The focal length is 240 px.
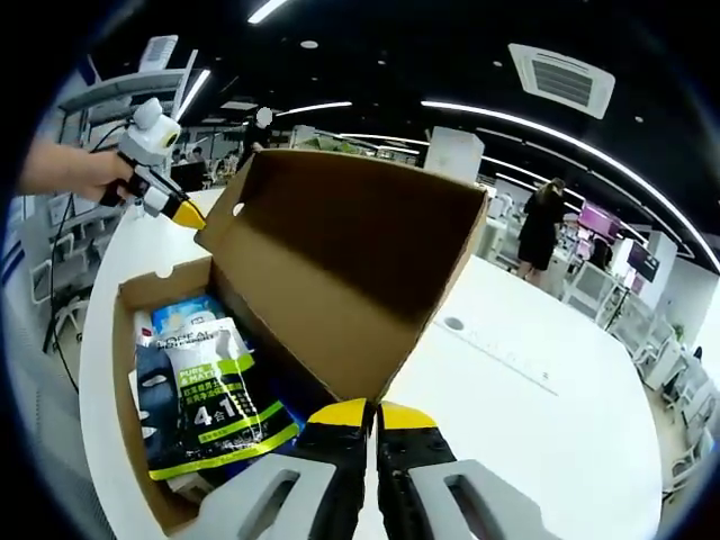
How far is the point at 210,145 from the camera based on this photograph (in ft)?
13.651

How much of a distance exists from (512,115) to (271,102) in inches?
204.97

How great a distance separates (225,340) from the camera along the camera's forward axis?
19.8 cm

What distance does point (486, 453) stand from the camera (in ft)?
0.656

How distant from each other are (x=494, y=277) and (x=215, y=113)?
22.580ft

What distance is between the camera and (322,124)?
17.292 feet

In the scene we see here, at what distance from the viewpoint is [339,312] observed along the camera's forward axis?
0.567 ft

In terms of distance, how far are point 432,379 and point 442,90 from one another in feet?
13.888

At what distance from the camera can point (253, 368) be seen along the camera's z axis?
0.592 feet

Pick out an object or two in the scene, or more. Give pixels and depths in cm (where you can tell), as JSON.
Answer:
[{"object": "brown cardboard shoe box", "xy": [123, 371]}, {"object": "person", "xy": [541, 232], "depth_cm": 199.0}]

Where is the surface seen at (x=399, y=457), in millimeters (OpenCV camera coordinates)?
(10, 54, 63)

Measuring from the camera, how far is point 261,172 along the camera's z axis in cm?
26.8

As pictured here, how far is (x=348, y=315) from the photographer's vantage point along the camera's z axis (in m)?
0.169

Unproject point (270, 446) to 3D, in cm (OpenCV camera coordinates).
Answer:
(-6.7, 10.6, 12.4)

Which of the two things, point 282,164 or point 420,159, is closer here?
point 282,164

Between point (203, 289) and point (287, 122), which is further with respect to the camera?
point (287, 122)

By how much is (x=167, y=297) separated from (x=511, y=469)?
487mm

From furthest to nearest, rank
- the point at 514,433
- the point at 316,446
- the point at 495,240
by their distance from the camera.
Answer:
the point at 495,240 > the point at 514,433 > the point at 316,446
